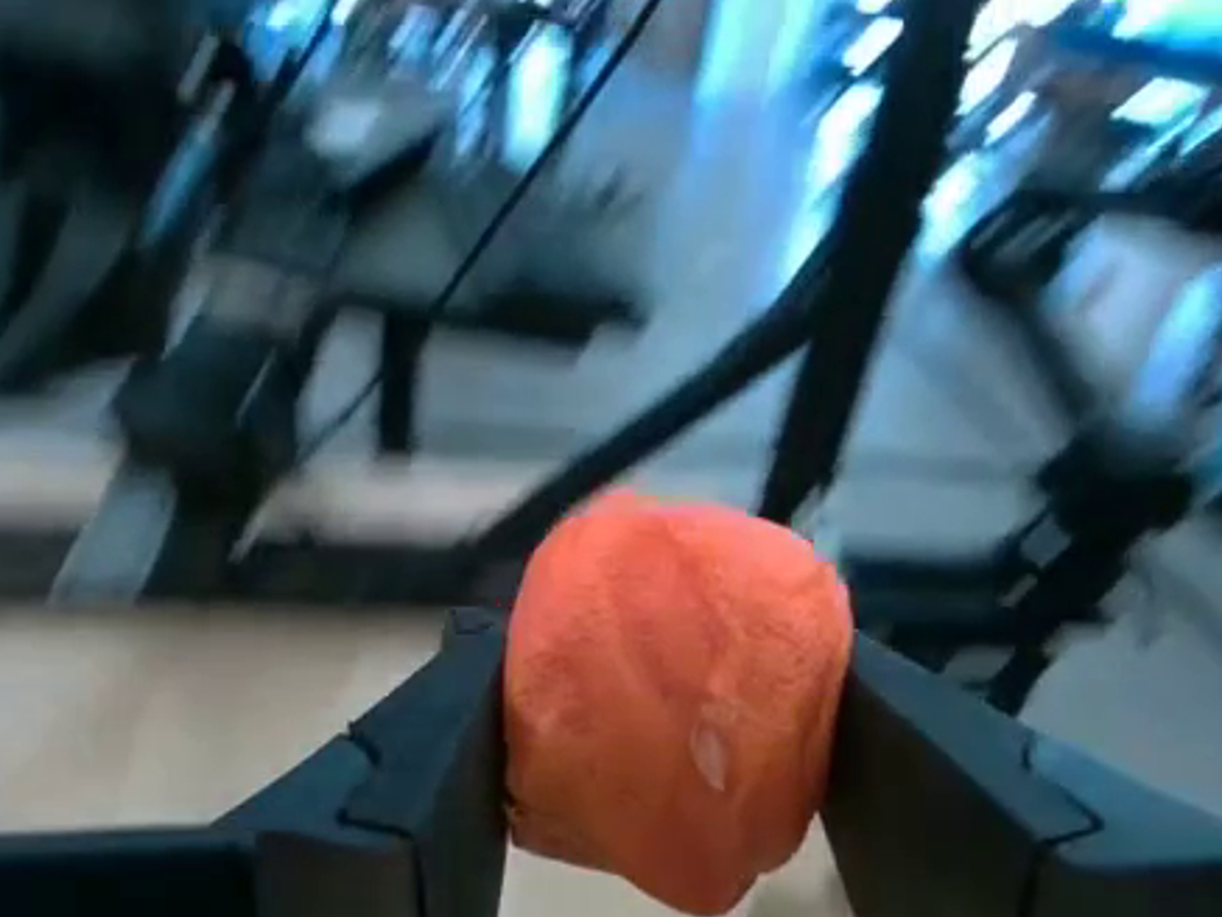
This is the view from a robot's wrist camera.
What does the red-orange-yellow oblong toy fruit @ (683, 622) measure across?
1.3 inches.
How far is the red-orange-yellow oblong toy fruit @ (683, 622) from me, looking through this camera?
3.5 inches.
